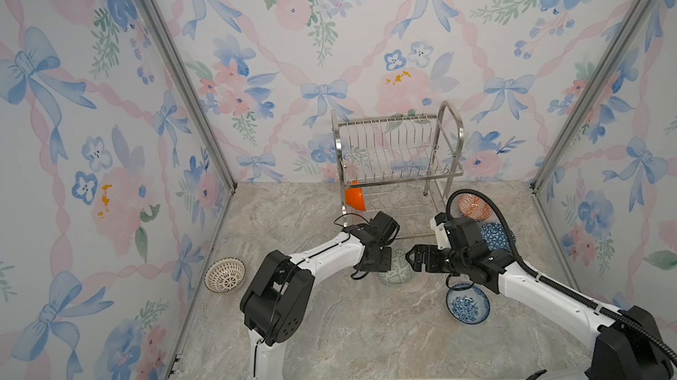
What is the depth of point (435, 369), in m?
0.82
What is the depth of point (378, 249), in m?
0.73
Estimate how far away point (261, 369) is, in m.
0.59
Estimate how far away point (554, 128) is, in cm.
105.8
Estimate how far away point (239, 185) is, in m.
1.24
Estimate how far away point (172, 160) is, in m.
0.90
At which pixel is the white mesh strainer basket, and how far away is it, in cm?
(224, 274), 96.7 cm
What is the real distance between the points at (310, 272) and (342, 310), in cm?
42.4
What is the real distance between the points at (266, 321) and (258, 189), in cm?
79.7
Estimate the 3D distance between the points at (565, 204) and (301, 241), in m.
0.91
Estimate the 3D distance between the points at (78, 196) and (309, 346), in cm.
60.0
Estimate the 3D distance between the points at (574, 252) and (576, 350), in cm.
33.7
